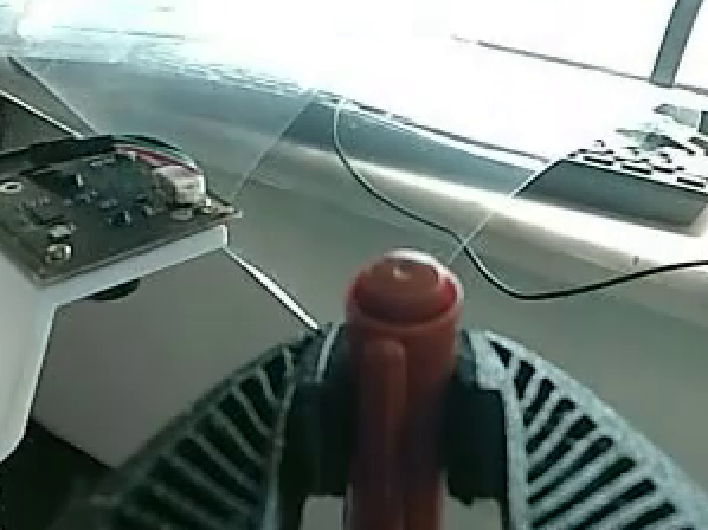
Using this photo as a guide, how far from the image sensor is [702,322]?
46.2 cm

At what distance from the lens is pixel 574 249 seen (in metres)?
0.485

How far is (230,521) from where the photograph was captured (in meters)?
0.098

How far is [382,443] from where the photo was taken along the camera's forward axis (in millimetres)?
128

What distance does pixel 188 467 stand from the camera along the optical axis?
0.104 meters

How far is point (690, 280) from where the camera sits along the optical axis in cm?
46.0

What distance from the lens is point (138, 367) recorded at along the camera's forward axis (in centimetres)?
69.8
